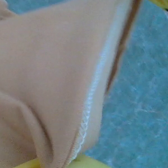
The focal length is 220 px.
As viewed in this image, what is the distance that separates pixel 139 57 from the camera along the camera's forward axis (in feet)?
1.408

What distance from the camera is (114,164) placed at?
335 mm

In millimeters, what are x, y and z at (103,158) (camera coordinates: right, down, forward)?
(27, 107, 326)

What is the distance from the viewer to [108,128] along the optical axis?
0.345 metres

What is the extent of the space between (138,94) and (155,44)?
128 millimetres

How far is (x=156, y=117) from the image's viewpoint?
411mm

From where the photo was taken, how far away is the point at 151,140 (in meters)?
0.390

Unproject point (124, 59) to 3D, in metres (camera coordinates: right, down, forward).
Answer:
(0.071, -0.043, 0.405)

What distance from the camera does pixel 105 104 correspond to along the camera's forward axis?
355mm

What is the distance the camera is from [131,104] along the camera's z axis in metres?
0.385

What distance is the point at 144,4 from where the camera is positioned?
48.4cm

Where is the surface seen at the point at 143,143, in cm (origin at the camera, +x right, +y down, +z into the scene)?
(9.5, 9.7, 37.8)

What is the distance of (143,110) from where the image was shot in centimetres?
39.8

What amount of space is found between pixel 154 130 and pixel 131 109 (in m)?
0.059
